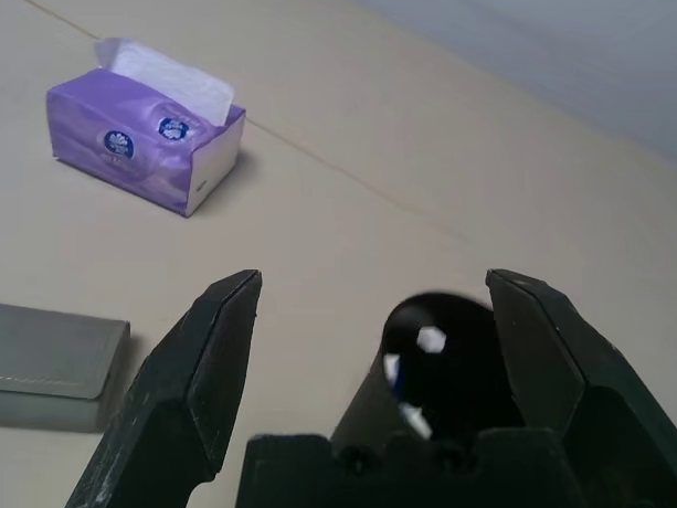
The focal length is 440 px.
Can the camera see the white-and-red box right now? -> No.
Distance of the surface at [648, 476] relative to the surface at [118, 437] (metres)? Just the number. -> 0.084
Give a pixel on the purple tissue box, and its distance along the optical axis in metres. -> [148, 140], 0.312 meters
